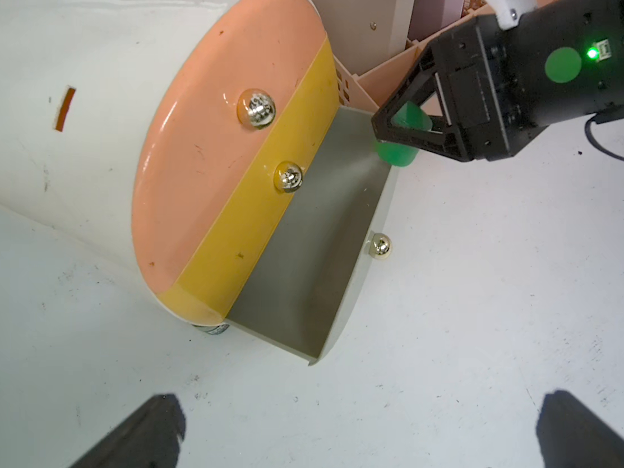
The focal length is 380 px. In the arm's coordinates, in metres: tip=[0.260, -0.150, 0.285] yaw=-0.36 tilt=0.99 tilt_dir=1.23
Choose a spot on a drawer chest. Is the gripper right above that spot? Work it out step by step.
Drawer chest: at (64, 98)
Going straight down, the gripper lands at: (372, 423)
Error right in the picture ≈ -0.157 m
Error up in the picture ≈ 0.138 m
Picture right, in the arm's axes = (cos(yaw), sin(yaw)) = (cos(-0.36), sin(-0.36)) = (0.936, -0.352)
Picture up, in the arm's axes = (-sin(yaw), cos(yaw)) = (0.352, 0.936)
Move = error right × picture right + error up × picture up = -0.157 × (0.936, -0.352) + 0.138 × (0.352, 0.936) = (-0.098, 0.184) m
Goal = tip + move = (0.260, -0.150) + (-0.098, 0.184) = (0.162, 0.034) m
Length of the move = √((-0.098)² + 0.184²) = 0.208 m
Lined up (within 0.02 m)? 0.208 ≥ 0.02, so no
